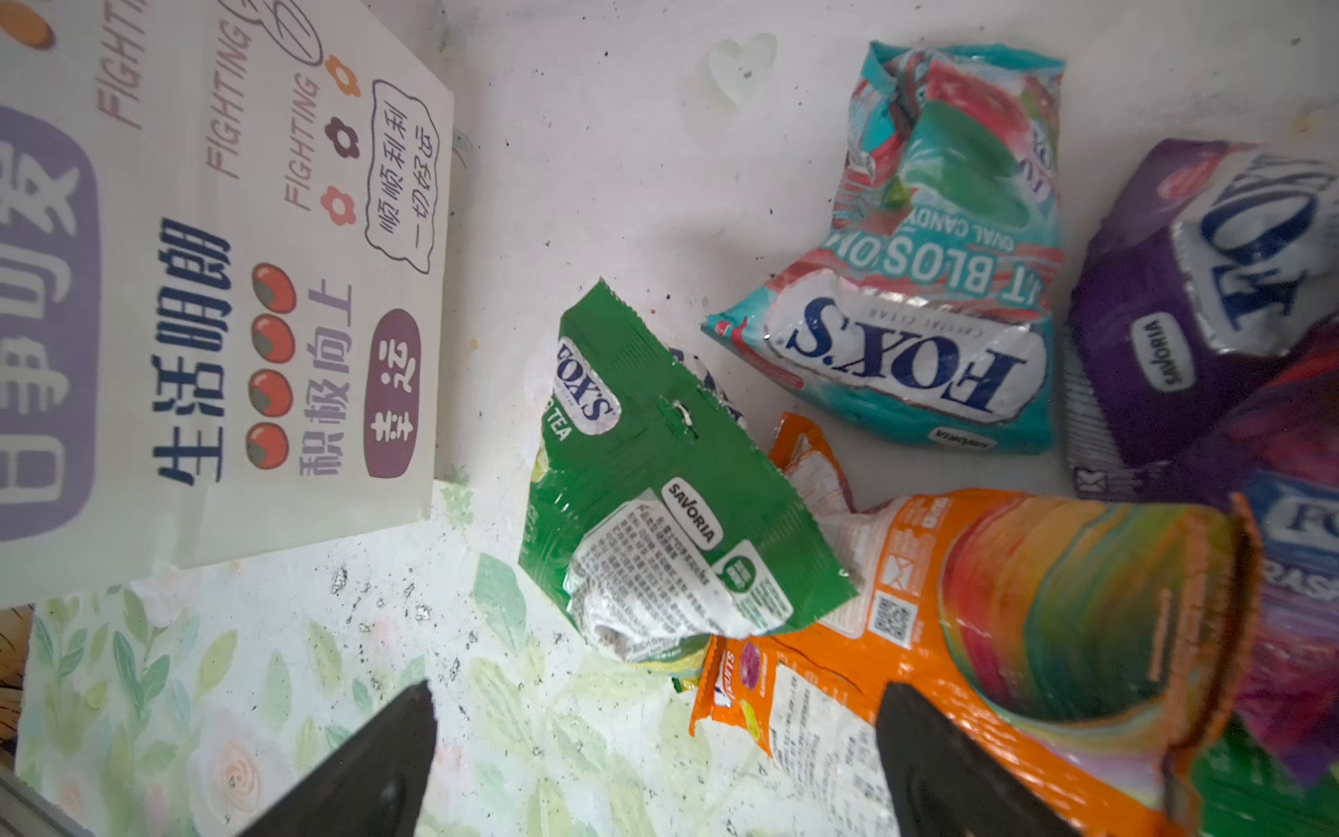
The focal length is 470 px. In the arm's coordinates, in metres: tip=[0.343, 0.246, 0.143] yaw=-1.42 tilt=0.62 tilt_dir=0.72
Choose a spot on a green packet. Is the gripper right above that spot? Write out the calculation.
Green packet: pixel (676, 547)
Spot straight below the gripper: (707, 636)
Error right in the picture ≈ -0.006 m
Error up in the picture ≈ 0.024 m
Picture right, in the arm's axes = (cos(yaw), sin(yaw)) = (cos(-1.42), sin(-1.42)) = (0.150, -0.989)
Picture up, in the arm's axes = (-sin(yaw), cos(yaw)) = (0.989, 0.150)
Move = error right × picture right + error up × picture up = -0.006 × (0.150, -0.989) + 0.024 × (0.989, 0.150) = (0.023, 0.010) m
New position = tip + move = (0.343, 0.246) + (0.023, 0.010) = (0.366, 0.256) m
Length of the move = √(0.023² + 0.010²) = 0.025 m
Lined up (within 0.02 m)? 0.025 ≥ 0.02, so no
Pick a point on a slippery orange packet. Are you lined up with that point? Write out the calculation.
Slippery orange packet: pixel (1062, 617)
Spot straight below the gripper: (707, 636)
Error right in the picture ≈ 0.087 m
Error up in the picture ≈ 0.012 m
Picture right, in the arm's axes = (cos(yaw), sin(yaw)) = (cos(-1.42), sin(-1.42)) = (0.150, -0.989)
Picture up, in the arm's axes = (-sin(yaw), cos(yaw)) = (0.989, 0.150)
Move = error right × picture right + error up × picture up = 0.087 × (0.150, -0.989) + 0.012 × (0.989, 0.150) = (0.025, -0.084) m
New position = tip + move = (0.343, 0.246) + (0.025, -0.084) = (0.368, 0.162) m
Length of the move = √(0.025² + (-0.084)²) = 0.088 m
Lined up (within 0.02 m)? 0.088 ≥ 0.02, so no
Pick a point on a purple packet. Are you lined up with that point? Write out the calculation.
Purple packet: pixel (1206, 283)
Spot straight below the gripper: (707, 636)
Error right in the picture ≈ 0.136 m
Error up in the picture ≈ 0.096 m
Picture right, in the arm's axes = (cos(yaw), sin(yaw)) = (cos(-1.42), sin(-1.42)) = (0.150, -0.989)
Picture up, in the arm's axes = (-sin(yaw), cos(yaw)) = (0.989, 0.150)
Move = error right × picture right + error up × picture up = 0.136 × (0.150, -0.989) + 0.096 × (0.989, 0.150) = (0.115, -0.120) m
New position = tip + move = (0.343, 0.246) + (0.115, -0.120) = (0.458, 0.126) m
Length of the move = √(0.115² + (-0.120)²) = 0.166 m
Lined up (within 0.02 m)? 0.166 ≥ 0.02, so no
